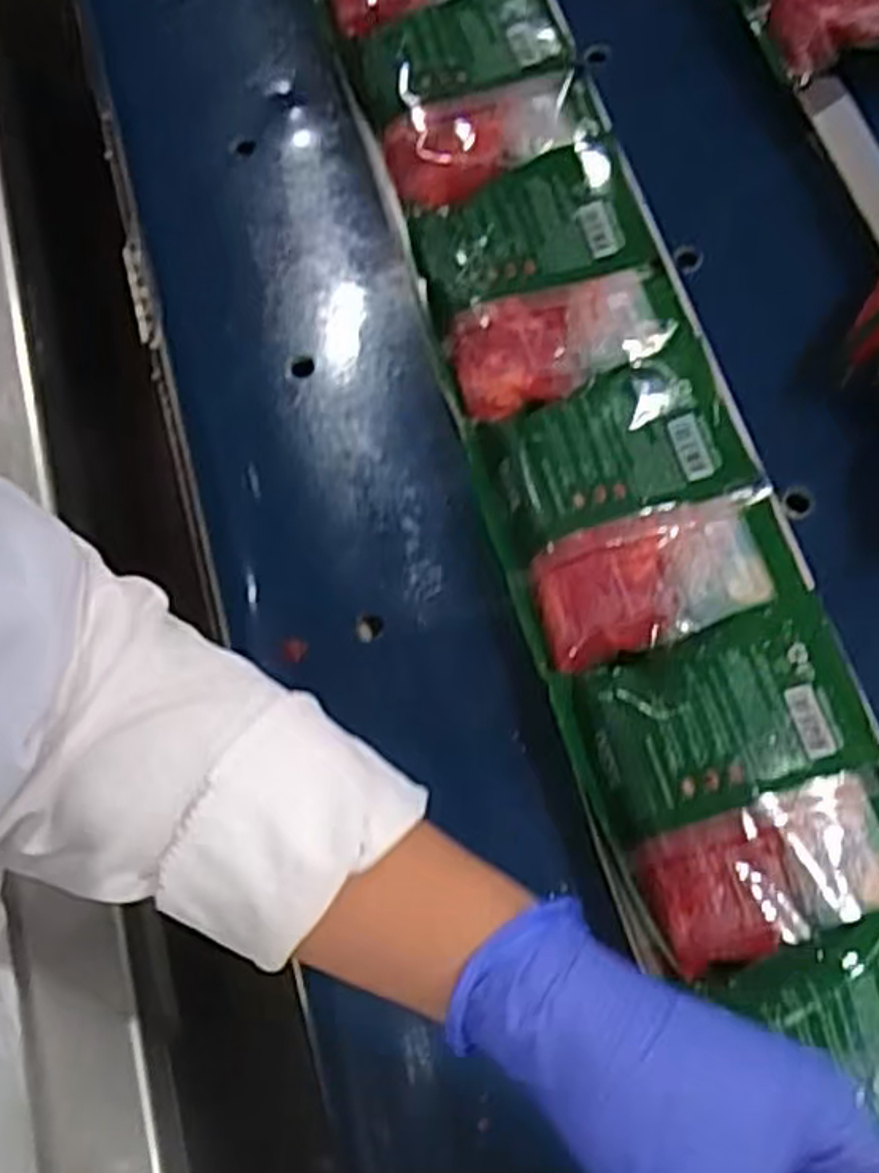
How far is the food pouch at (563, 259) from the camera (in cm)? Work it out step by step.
Endpoints: (434, 323), (653, 238)
Real size ≈ 12.3 cm
Size in pixels = sqrt((653 - 434)^2 + (323 - 238)^2) = 235 px
Focal length ≈ 1010 px
Distance from the camera = focal length * real size / size in pixels = 1010 * 12.3 / 235 = 52.9 cm
